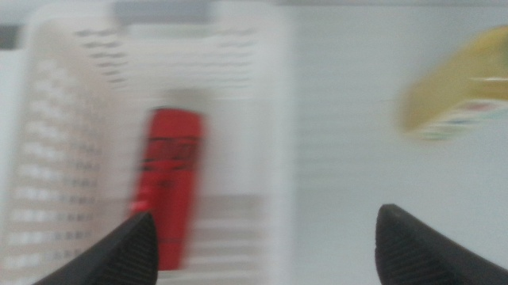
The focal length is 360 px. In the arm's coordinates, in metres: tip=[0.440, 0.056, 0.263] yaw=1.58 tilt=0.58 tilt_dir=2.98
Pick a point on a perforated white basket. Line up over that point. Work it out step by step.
Perforated white basket: at (202, 62)
Spot straight below the gripper: (237, 223)
Error right in the picture: about -0.030 m
Error up in the picture: about 0.137 m
Picture right, in the arm's axes = (cos(yaw), sin(yaw)) = (cos(1.58), sin(1.58)) = (-0.009, 1.000)
Picture up, in the arm's axes = (-sin(yaw), cos(yaw)) = (-1.000, -0.009)
Move = error right * picture right + error up * picture up = -0.030 * (-0.009, 1.000) + 0.137 * (-1.000, -0.009) = (-0.137, -0.031) m
Goal = tip + move = (0.440, 0.056) + (-0.137, -0.031) = (0.303, 0.025) m
Length of the move = sqrt((-0.137)^2 + (-0.031)^2) = 0.140 m
Lined up before moving (within 0.02 m)? 0.140 >= 0.02, so no
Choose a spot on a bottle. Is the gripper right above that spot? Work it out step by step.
Bottle: at (457, 98)
Spot straight below the gripper: (237, 223)
Error right in the picture: about 0.181 m
Error up in the picture: about 0.098 m
Picture right, in the arm's axes = (cos(yaw), sin(yaw)) = (cos(1.58), sin(1.58)) = (-0.009, 1.000)
Picture up, in the arm's axes = (-sin(yaw), cos(yaw)) = (-1.000, -0.009)
Move = error right * picture right + error up * picture up = 0.181 * (-0.009, 1.000) + 0.098 * (-1.000, -0.009) = (-0.100, 0.180) m
Goal = tip + move = (0.440, 0.056) + (-0.100, 0.180) = (0.340, 0.236) m
Length of the move = sqrt((-0.100)^2 + 0.180^2) = 0.206 m
Lined up (within 0.02 m)? 0.206 >= 0.02, so no
